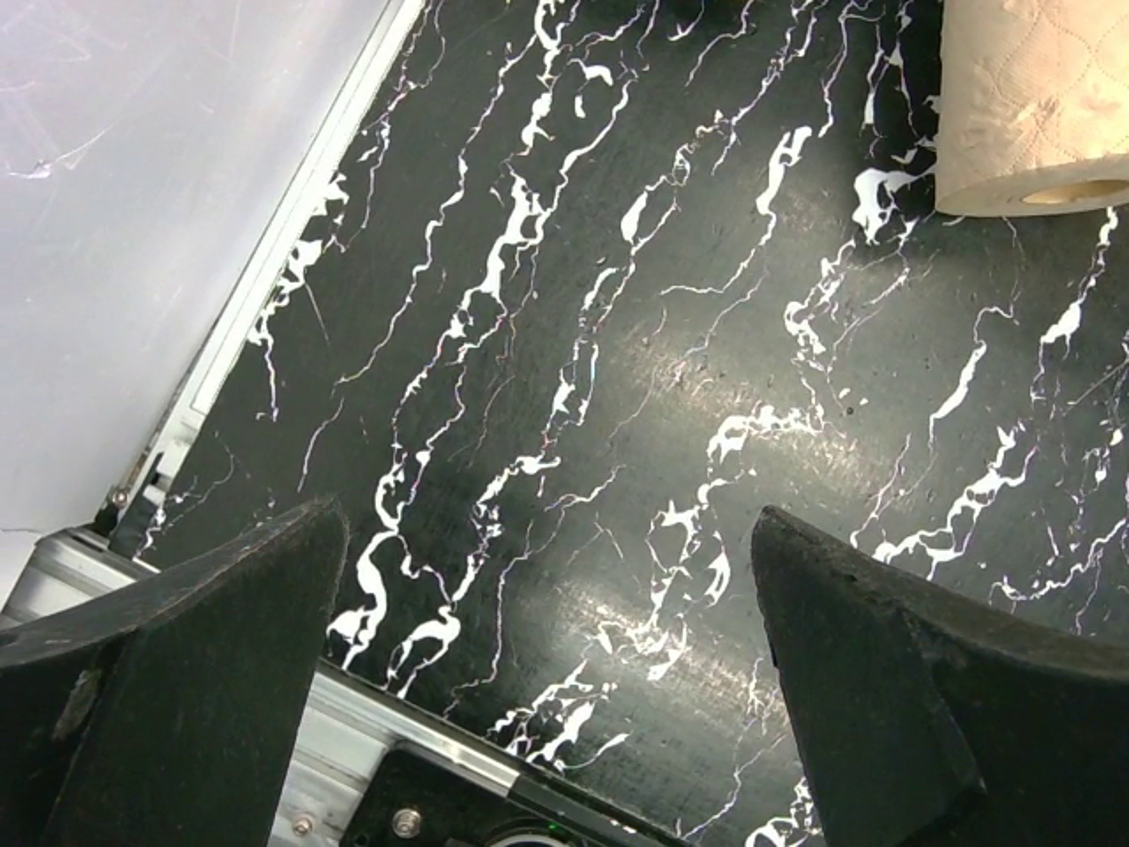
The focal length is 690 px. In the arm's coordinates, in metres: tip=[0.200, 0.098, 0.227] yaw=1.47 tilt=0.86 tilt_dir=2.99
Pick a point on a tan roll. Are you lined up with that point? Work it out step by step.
Tan roll: pixel (1032, 140)
Where the gripper would land, going straight down: (526, 459)
Offset right in the image ≈ 0.209 m
Offset up in the image ≈ 0.138 m
Image right, in the arm's axes = (cos(yaw), sin(yaw)) = (cos(1.47), sin(1.47)) = (0.101, 0.995)
Image up, in the arm's axes = (-sin(yaw), cos(yaw)) = (-0.995, 0.101)
Move = offset right × image right + offset up × image up = 0.209 × (0.101, 0.995) + 0.138 × (-0.995, 0.101) = (-0.116, 0.222) m
Goal = tip + move = (0.200, 0.098) + (-0.116, 0.222) = (0.084, 0.320) m
Length of the move = √((-0.116)² + 0.222²) = 0.250 m
Lined up (within 0.02 m)? 0.250 ≥ 0.02, so no
